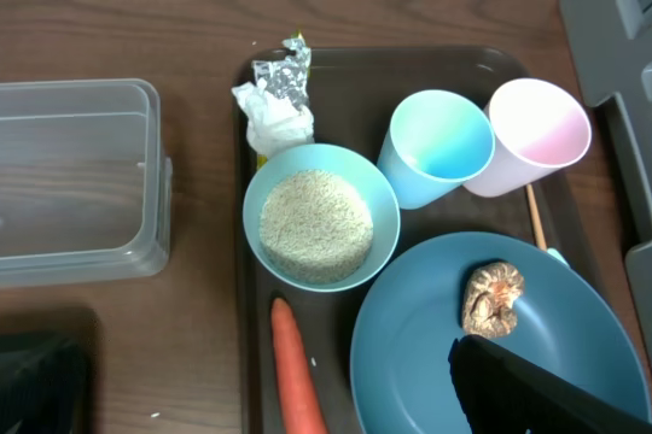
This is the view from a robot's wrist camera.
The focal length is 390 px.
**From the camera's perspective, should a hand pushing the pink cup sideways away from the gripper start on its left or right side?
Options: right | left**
left

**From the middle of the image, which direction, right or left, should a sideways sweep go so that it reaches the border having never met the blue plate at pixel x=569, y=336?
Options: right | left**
left

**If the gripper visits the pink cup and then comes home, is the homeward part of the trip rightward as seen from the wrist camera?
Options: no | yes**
no

